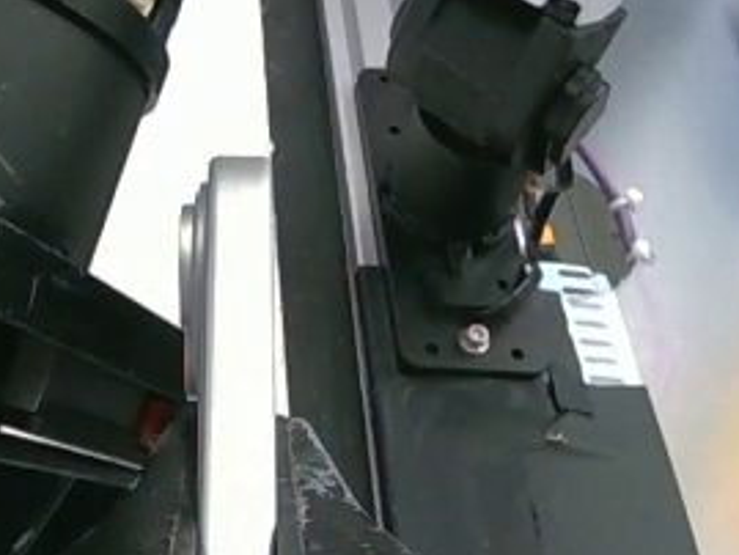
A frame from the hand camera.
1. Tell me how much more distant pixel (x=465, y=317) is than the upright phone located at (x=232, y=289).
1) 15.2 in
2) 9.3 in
1) 15.2 in
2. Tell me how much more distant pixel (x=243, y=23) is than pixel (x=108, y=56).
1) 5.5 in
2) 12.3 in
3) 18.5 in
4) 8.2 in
3) 18.5 in
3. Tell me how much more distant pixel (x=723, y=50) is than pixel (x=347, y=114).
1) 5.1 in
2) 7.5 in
1) 5.1 in
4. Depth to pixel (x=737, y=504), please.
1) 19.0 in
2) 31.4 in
1) 19.0 in
